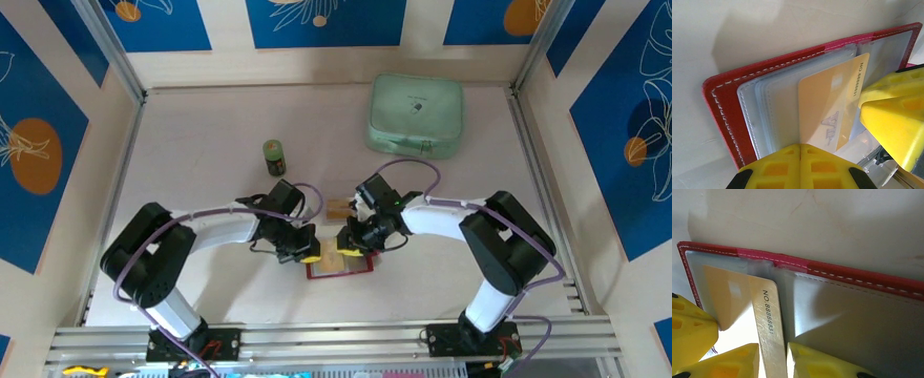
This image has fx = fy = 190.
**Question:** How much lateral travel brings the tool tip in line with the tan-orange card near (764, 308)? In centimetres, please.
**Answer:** left by 0.4 cm

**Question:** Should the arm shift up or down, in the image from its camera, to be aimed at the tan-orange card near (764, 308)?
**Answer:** up

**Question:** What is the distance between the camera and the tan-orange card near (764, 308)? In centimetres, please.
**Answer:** around 8.8 cm

